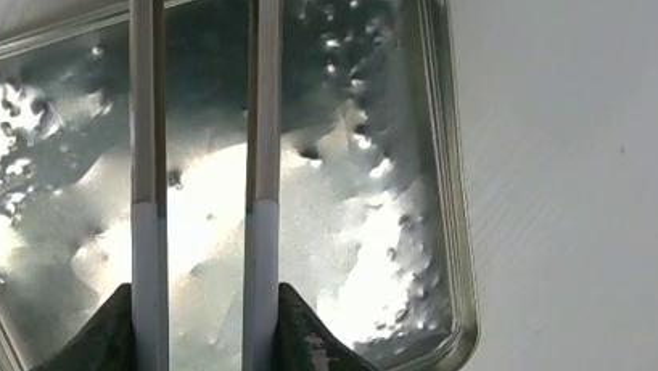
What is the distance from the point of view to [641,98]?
11.86 inches

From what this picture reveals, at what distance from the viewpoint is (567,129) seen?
29.4 centimetres

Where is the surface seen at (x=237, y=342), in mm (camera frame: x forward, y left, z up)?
(273, 37, -63)

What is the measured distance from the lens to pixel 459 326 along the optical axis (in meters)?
0.31

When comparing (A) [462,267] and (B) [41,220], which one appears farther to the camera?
(A) [462,267]

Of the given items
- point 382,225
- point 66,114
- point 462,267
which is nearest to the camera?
point 66,114

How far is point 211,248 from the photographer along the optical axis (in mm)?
254

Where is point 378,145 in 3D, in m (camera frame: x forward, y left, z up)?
(0.264, -0.017, 0.015)

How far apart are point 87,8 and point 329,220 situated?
0.12 m

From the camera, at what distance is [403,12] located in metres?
0.25

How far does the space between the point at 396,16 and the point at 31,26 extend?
12.2 centimetres

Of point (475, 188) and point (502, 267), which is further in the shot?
point (502, 267)

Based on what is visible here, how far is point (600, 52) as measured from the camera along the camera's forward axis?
0.938 ft

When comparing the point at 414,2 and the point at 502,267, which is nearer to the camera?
the point at 414,2

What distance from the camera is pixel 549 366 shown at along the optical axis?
0.34 m

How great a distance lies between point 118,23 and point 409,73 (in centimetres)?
10.4

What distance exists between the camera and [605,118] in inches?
11.76

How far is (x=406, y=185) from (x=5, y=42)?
0.15 m

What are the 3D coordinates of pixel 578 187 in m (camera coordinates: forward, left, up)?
(0.307, -0.101, -0.001)

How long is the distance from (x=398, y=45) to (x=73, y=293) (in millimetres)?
146

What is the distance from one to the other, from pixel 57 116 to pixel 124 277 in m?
0.07

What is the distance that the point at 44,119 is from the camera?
0.22 metres

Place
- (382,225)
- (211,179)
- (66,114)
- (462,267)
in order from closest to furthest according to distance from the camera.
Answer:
(66,114) → (211,179) → (382,225) → (462,267)
